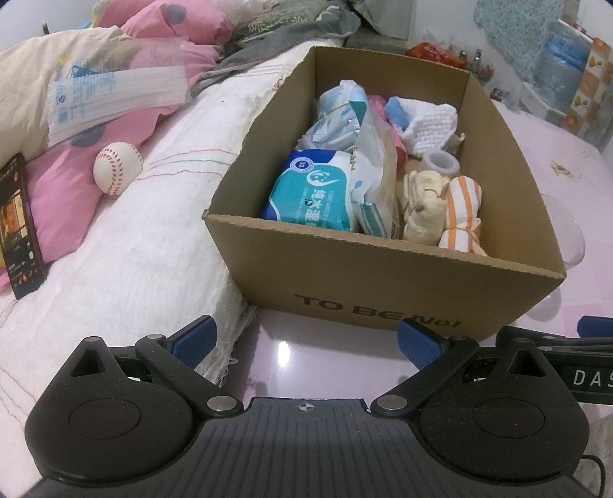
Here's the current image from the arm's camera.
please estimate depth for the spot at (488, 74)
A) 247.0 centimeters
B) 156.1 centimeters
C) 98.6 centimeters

B

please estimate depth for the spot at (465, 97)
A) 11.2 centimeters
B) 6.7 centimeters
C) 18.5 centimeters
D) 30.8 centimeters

D

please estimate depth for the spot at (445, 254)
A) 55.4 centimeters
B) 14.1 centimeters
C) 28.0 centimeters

B

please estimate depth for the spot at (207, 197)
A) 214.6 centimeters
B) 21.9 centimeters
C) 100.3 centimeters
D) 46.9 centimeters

B

